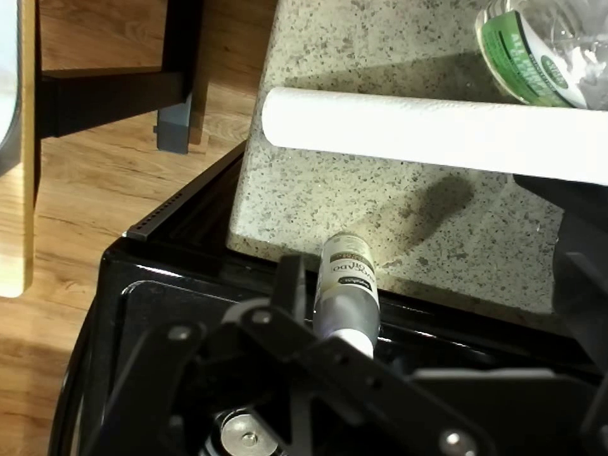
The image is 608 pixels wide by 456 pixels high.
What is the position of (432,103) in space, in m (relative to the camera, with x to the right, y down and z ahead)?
(0.100, -0.097, 0.353)

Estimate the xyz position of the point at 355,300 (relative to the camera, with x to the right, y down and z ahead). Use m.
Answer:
(0.039, 0.055, 0.348)

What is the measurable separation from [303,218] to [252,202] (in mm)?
53

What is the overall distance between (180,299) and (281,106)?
8.08 inches

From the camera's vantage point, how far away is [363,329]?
323 millimetres

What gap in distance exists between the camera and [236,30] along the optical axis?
4.026 ft

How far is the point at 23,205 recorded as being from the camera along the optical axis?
0.55 m

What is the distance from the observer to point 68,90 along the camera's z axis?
0.67 m

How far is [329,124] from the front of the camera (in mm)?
390

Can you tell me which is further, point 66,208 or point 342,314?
point 66,208

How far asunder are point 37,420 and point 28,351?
288 millimetres

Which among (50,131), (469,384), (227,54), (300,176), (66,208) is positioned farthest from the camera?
(66,208)

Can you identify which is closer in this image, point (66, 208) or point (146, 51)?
point (146, 51)

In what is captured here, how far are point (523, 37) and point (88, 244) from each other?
1.43 metres

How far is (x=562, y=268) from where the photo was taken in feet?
0.49

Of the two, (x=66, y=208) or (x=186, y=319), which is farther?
(x=66, y=208)

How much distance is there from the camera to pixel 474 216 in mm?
459

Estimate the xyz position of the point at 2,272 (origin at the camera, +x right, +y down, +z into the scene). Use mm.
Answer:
(-348, 52, 574)

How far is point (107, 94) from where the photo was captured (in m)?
0.79

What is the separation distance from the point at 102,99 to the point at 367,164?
52.1cm

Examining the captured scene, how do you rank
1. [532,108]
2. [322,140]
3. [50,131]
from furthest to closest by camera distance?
[50,131], [322,140], [532,108]

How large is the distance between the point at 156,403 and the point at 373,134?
31.5 cm

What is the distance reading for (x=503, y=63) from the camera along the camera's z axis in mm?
368
